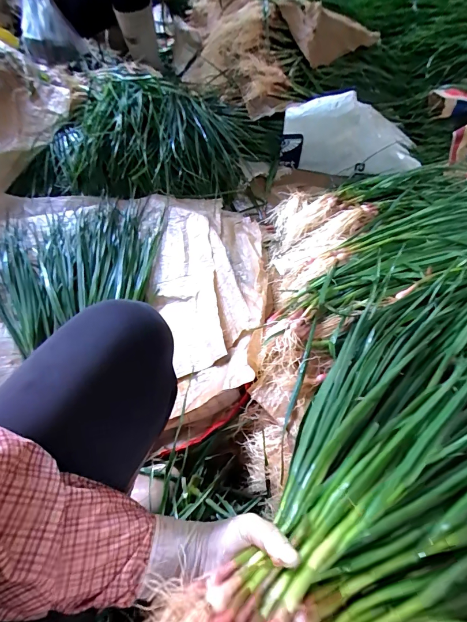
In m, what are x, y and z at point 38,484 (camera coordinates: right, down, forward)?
(-0.161, 0.143, 0.281)

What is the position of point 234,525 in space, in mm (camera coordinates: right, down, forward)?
(1, 209, 331)

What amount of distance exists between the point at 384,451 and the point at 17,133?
1208 mm

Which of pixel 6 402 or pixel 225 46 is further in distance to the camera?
pixel 225 46

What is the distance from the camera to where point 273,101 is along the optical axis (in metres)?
1.145

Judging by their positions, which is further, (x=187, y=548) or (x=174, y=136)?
(x=174, y=136)

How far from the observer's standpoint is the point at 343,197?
806 millimetres

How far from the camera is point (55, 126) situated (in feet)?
3.070

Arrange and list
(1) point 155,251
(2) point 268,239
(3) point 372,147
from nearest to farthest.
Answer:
(1) point 155,251 → (2) point 268,239 → (3) point 372,147

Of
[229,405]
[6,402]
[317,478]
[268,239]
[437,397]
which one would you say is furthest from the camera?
[268,239]

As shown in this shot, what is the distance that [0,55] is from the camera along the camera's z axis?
98.8cm

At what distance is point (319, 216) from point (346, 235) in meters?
0.084

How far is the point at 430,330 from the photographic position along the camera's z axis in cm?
50.7

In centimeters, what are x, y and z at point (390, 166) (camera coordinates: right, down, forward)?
(52.0, -48.0, 112.4)

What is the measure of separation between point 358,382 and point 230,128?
3.283 ft

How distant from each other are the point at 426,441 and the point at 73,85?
1.238m

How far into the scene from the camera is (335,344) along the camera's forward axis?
1.762 feet

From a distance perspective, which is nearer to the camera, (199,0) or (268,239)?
(268,239)

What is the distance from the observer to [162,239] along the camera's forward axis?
86.0 cm

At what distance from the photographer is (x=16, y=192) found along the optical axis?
91.6 cm

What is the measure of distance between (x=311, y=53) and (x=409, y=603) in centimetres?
149.1

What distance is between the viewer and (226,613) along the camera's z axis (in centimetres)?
26.6

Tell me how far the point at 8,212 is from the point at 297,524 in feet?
3.221
